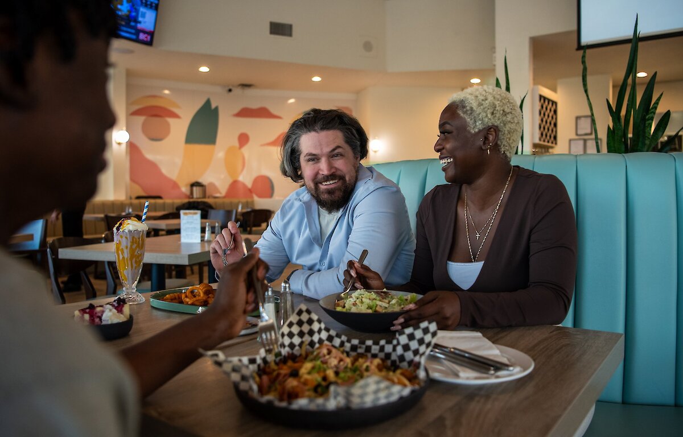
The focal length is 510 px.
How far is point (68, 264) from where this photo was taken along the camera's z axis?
3.09 metres

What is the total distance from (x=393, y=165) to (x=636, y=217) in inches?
43.0

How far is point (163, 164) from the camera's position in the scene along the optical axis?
9.60 m

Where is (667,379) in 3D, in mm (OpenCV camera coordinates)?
(1059, 524, 1660)

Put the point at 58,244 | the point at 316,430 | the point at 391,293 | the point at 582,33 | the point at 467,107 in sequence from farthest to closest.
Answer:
the point at 582,33
the point at 58,244
the point at 467,107
the point at 391,293
the point at 316,430

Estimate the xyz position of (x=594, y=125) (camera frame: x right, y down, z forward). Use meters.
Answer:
(1.31, -0.48, 2.65)

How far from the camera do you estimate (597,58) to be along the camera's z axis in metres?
7.93

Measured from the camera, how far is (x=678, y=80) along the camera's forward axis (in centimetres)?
954

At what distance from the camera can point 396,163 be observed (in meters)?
2.50

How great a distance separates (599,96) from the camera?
360 inches

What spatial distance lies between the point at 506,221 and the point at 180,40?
279 inches

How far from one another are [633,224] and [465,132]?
666mm

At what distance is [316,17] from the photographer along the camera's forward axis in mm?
8484

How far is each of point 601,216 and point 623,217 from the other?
7 cm

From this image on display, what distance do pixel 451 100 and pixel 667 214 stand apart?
0.83 meters

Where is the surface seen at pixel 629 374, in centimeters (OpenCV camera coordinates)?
(96, 52, 170)

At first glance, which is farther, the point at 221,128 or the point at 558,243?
the point at 221,128

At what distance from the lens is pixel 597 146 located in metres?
2.68

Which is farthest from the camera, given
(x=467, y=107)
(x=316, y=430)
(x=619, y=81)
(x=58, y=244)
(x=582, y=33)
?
(x=619, y=81)

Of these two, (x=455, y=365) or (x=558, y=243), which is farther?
(x=558, y=243)

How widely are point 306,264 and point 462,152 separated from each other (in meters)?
0.75

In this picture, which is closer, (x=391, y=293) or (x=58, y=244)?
(x=391, y=293)

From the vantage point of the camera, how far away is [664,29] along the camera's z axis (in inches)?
223
